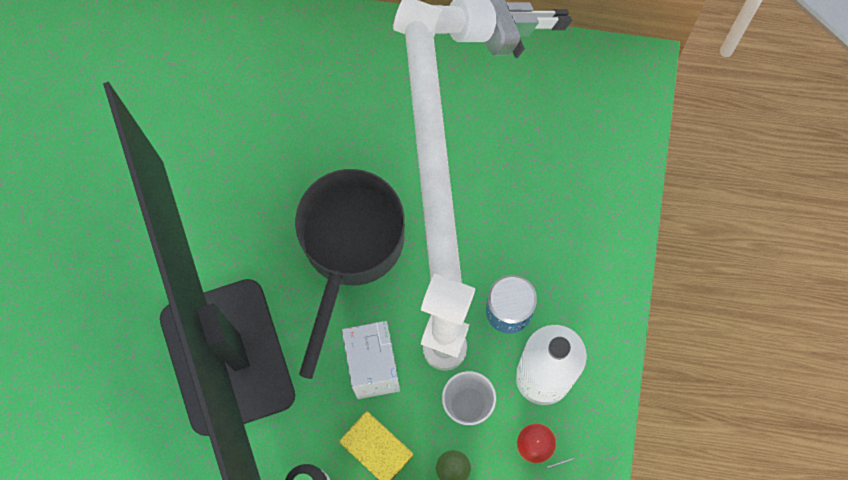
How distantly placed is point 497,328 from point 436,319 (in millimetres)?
314

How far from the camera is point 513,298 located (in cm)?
217.6

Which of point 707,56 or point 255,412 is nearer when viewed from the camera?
point 255,412

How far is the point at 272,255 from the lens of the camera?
230.8 cm

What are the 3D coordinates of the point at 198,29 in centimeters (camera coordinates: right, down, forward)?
(-37.6, -35.1, 239.6)

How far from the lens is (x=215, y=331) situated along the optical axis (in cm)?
199.8

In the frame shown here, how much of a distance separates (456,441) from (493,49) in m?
0.61

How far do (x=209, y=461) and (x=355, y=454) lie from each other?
23.2cm

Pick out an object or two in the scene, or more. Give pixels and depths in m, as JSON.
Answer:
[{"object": "sponge", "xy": [376, 447], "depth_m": 2.201}, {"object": "box", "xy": [371, 360], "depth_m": 2.114}]

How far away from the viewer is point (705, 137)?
309.0cm

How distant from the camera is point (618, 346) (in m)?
2.27

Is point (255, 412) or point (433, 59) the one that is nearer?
point (433, 59)

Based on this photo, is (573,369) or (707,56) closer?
(573,369)

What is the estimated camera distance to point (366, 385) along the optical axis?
211.6 cm

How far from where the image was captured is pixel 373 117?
2358mm

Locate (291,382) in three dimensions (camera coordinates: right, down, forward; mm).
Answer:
(-208, 223, 2253)

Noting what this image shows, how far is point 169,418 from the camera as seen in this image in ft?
7.39

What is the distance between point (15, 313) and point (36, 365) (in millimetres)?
92
